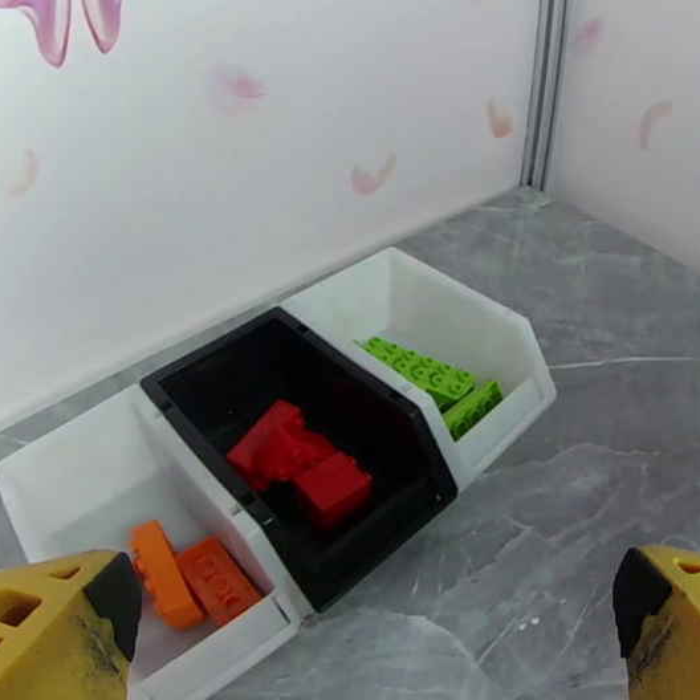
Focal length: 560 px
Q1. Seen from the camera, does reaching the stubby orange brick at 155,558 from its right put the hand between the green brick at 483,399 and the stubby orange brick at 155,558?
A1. yes

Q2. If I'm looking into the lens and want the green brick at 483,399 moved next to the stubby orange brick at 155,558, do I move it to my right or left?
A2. right

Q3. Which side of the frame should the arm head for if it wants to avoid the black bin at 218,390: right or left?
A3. right

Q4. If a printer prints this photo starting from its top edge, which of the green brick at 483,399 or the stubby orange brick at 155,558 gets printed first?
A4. the green brick

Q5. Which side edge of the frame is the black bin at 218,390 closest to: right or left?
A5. left

